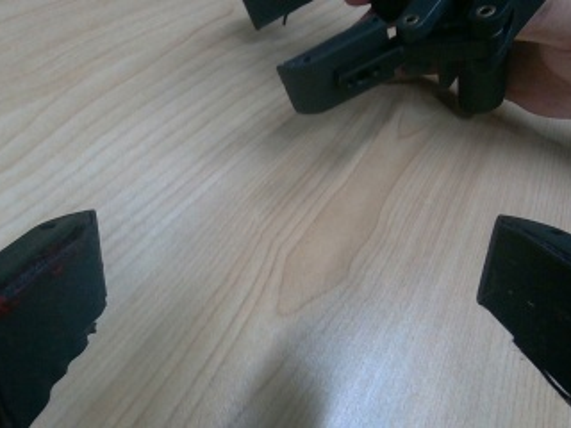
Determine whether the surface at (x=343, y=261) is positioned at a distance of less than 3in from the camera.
No.
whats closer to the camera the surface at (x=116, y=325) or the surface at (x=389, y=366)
The surface at (x=116, y=325).
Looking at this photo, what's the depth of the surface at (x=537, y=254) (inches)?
3.0in.
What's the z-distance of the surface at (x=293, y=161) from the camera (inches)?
7.2in.
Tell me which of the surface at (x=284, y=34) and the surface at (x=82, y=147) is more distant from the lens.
The surface at (x=284, y=34).
